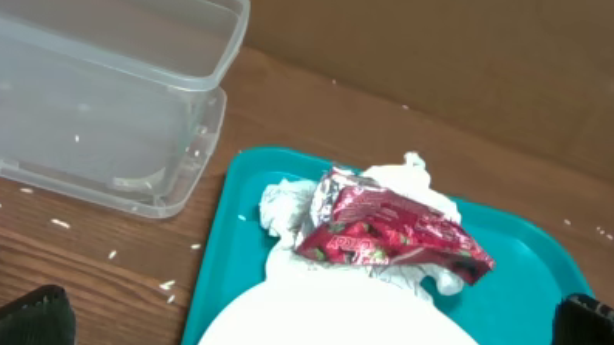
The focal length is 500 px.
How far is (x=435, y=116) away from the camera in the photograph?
629 millimetres

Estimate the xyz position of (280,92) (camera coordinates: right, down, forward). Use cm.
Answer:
(-2.8, -8.7, 54.0)

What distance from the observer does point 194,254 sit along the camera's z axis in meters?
0.321

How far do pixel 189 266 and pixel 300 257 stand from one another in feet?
0.230

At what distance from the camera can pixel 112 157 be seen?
1.095 ft

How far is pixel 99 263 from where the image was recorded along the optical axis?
291 millimetres

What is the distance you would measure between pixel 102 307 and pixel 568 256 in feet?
1.198

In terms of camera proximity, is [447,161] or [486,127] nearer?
[447,161]

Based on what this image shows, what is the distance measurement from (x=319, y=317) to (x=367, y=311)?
0.034 meters

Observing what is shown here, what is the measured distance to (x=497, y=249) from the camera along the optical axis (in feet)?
1.408

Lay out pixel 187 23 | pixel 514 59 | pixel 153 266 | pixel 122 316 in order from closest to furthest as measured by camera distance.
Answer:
pixel 122 316
pixel 153 266
pixel 187 23
pixel 514 59

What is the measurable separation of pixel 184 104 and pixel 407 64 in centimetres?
37.1

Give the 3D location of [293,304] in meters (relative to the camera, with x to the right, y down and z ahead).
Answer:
(-0.008, 0.073, 0.286)

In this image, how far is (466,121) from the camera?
62.8 cm

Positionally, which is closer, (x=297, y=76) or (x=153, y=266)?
(x=153, y=266)

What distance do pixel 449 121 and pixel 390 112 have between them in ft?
0.290

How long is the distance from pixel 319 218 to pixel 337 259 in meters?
0.033

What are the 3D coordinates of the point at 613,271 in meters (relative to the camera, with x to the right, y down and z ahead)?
(0.292, 0.094, 0.478)

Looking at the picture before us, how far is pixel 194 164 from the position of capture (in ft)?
1.254

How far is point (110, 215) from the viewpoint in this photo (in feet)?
1.056

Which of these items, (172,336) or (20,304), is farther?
(172,336)

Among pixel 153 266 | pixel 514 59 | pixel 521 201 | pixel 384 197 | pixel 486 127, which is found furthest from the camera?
pixel 486 127

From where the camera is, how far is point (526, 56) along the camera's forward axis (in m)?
0.573
